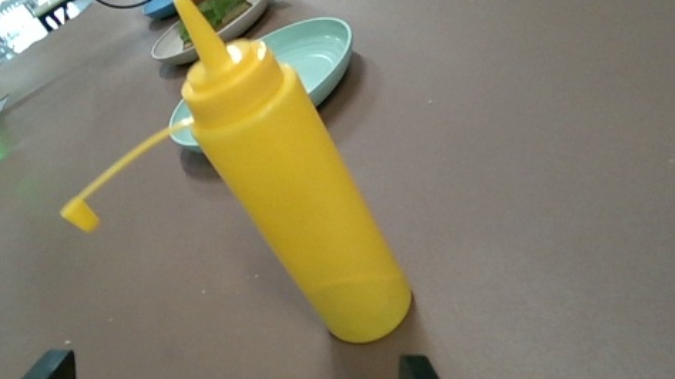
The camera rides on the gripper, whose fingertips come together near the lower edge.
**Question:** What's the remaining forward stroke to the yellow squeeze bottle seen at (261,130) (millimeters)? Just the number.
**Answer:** 43

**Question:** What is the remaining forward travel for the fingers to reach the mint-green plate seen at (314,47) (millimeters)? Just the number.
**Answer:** 412

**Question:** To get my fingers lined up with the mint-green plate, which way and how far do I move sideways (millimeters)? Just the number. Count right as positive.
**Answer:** +50

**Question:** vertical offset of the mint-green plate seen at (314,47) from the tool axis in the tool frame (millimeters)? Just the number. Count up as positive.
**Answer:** +132

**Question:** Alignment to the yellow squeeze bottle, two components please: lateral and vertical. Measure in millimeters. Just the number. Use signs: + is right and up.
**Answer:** (+5, +68)

